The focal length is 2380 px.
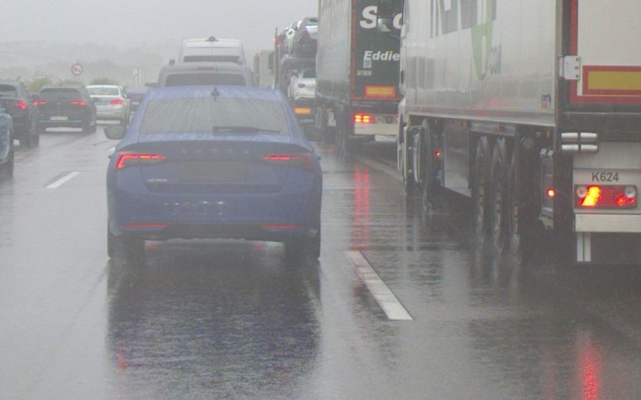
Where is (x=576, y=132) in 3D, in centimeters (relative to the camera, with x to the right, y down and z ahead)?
(172, -45, 1599)

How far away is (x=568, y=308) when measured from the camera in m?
16.0

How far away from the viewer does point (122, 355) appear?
1843cm

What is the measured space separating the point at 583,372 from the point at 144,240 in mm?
4013

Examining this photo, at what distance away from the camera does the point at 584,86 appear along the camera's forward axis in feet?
52.3

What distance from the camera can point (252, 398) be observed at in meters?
18.5

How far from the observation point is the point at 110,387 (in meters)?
18.4

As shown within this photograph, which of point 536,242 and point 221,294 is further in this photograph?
point 221,294

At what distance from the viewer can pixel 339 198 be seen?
18.7 meters

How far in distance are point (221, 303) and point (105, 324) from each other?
2.99ft

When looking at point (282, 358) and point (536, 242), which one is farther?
point (282, 358)

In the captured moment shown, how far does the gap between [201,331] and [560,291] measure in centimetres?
357

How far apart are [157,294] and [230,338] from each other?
0.66 meters

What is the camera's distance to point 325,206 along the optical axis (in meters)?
18.6

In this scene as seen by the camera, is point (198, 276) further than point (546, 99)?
Yes

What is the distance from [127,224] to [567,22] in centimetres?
433

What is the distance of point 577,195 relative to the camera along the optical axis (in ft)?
52.8

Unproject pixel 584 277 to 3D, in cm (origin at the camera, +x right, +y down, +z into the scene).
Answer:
(176, 51, 1599)

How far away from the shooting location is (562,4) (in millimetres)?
15980

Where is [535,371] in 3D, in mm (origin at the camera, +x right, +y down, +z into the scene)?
(1442, 1144, 16049)

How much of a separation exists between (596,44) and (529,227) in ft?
4.28
